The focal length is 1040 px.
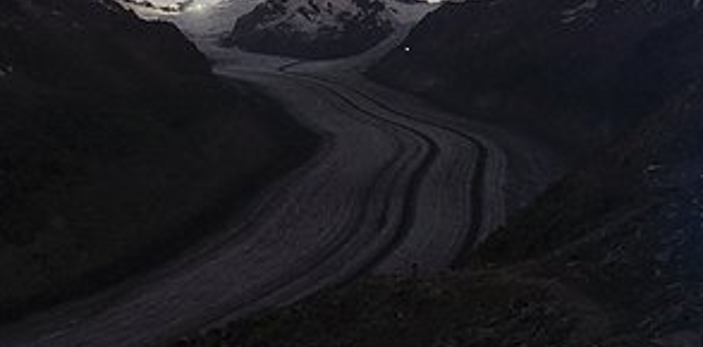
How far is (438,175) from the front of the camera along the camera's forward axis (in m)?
51.1

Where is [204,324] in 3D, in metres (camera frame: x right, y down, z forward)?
(-4.25, 4.48, 32.47)

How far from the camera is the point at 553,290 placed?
22.3 metres

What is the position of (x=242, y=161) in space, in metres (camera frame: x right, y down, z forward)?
(-5.49, -0.64, 56.11)

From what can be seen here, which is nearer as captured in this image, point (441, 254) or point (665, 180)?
point (665, 180)

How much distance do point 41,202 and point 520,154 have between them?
25335 millimetres

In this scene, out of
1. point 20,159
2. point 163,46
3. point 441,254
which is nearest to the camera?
point 441,254

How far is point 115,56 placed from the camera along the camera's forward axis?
64.2 meters

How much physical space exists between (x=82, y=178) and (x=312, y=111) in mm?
26194

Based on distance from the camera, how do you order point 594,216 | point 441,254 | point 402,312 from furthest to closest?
1. point 441,254
2. point 594,216
3. point 402,312

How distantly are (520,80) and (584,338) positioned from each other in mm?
57228

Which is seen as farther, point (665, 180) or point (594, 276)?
point (665, 180)

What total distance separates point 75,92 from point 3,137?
7.64 m

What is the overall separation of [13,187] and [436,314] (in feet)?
90.2

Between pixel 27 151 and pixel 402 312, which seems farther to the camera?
pixel 27 151

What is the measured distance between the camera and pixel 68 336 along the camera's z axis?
3322 centimetres

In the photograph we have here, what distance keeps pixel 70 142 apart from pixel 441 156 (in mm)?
18147

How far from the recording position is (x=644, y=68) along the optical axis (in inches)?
2636

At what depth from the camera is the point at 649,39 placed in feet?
230

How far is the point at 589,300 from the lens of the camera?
21.8 m

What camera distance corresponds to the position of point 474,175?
51.2m

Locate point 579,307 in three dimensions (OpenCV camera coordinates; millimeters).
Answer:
(4642, 2753, 20867)

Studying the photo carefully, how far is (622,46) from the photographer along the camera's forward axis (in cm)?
7213
